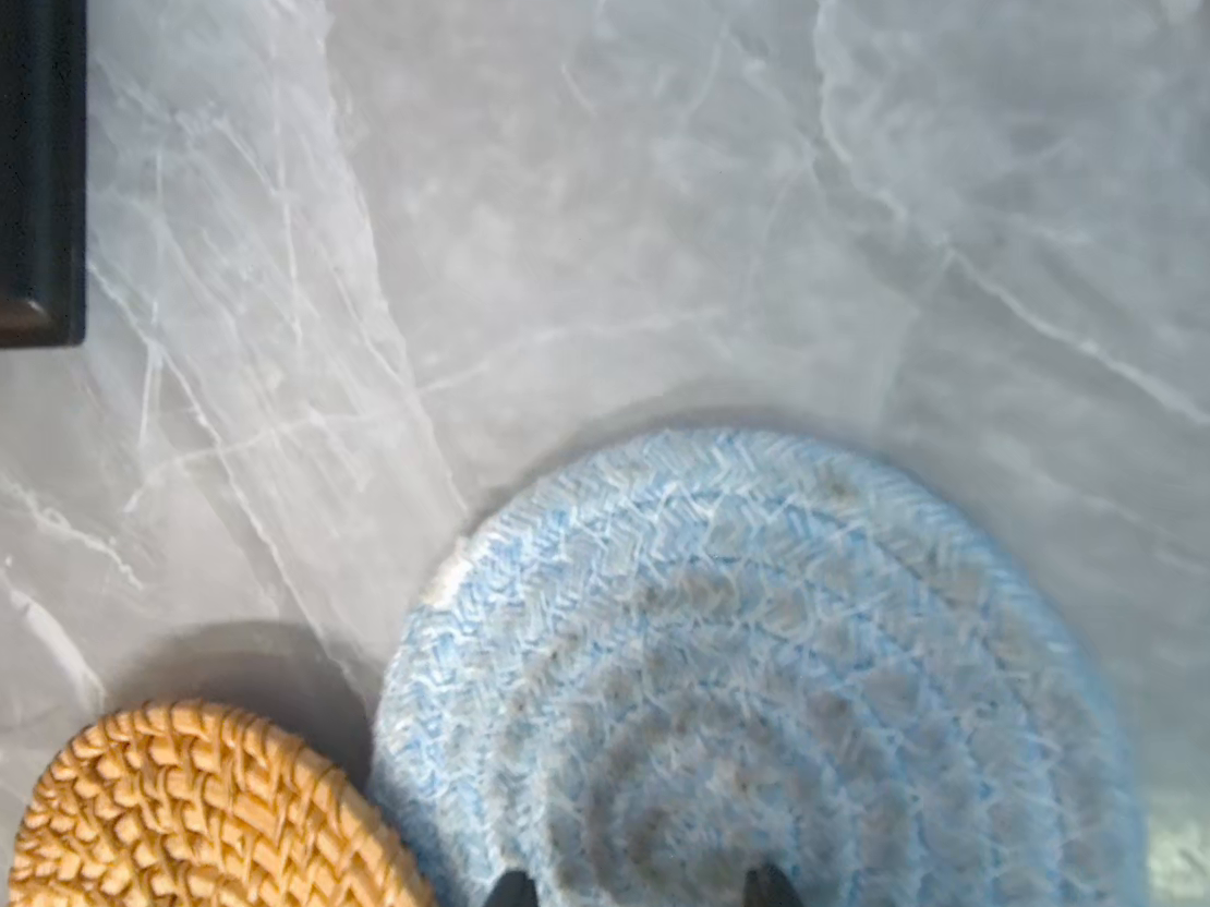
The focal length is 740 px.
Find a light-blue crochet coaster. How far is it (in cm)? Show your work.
Position in the image: (862, 670)
Endpoints: (376, 794), (1135, 794)
Span in the image = 1135 - 376 = 759 px
Real span ≈ 10.5 cm
Depth = focal length * real span / span in the image = 740 * 10.5 / 759 = 10.2 cm
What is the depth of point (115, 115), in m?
0.14
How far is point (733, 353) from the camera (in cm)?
10.2
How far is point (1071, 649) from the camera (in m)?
0.09
